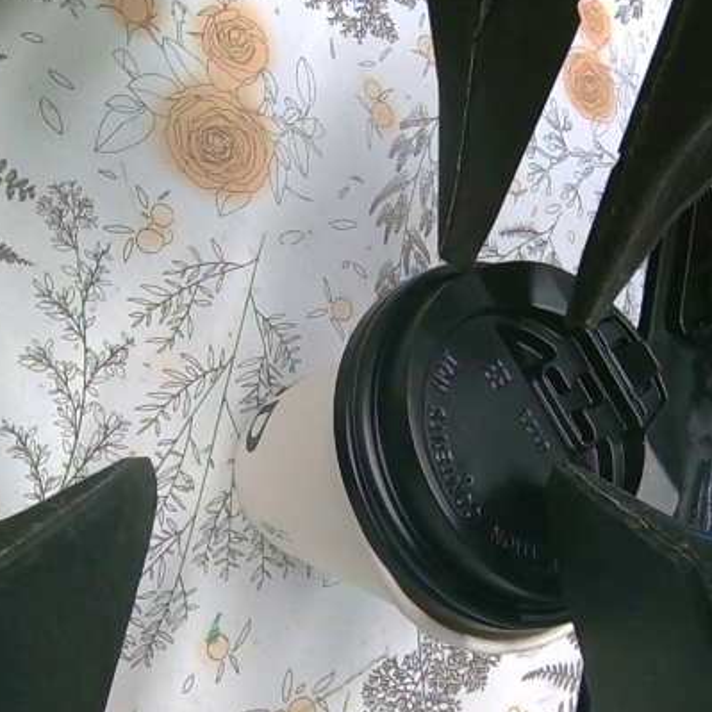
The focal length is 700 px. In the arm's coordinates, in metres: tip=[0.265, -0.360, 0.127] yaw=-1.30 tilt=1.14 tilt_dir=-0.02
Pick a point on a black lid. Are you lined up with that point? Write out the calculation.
Black lid: at (468, 391)
Where the gripper would land if lowered vertically: (350, 478)
Offset right in the picture ≈ 0.021 m
Offset up in the picture ≈ 0.018 m
Picture right, in the arm's axes = (cos(yaw), sin(yaw)) = (cos(-1.30), sin(-1.30)) = (0.267, -0.964)
Picture up, in the arm's axes = (-sin(yaw), cos(yaw)) = (0.964, 0.267)
Move = offset right * picture right + offset up * picture up = 0.021 * (0.267, -0.964) + 0.018 * (0.964, 0.267) = (0.023, -0.015) m
Target = tip + move = (0.265, -0.360) + (0.023, -0.015) = (0.288, -0.375) m
Length of the move = sqrt(0.023^2 + (-0.015)^2) = 0.027 m
Lined up (within 0.02 m)? 0.027 >= 0.02, so no
